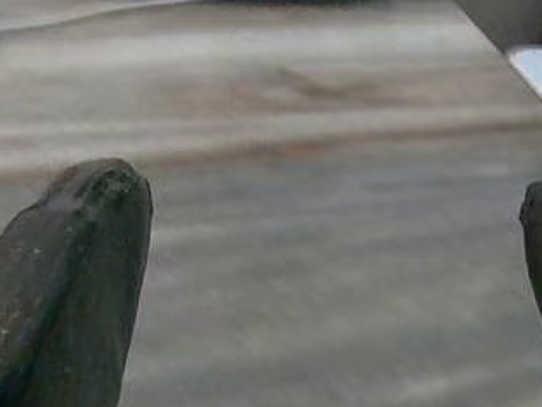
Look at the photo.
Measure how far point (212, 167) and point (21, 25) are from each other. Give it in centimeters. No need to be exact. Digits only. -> 18
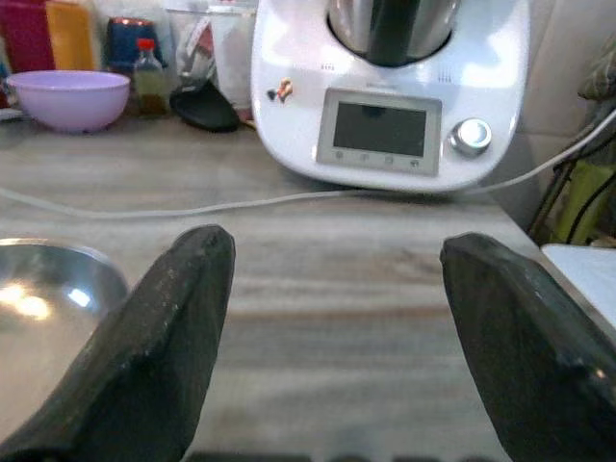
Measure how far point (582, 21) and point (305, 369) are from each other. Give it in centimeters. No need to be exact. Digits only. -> 73
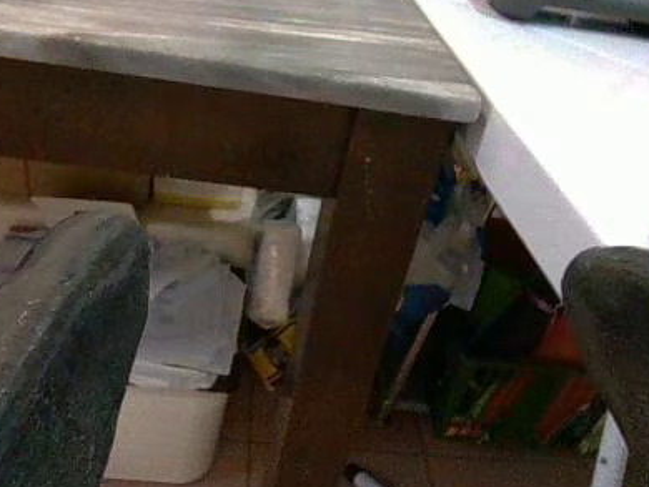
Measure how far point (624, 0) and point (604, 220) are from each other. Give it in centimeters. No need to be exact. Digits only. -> 40
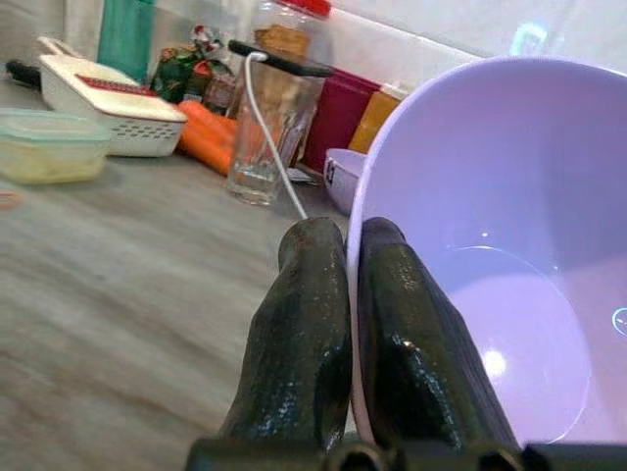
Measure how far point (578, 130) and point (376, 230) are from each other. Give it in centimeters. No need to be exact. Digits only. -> 9
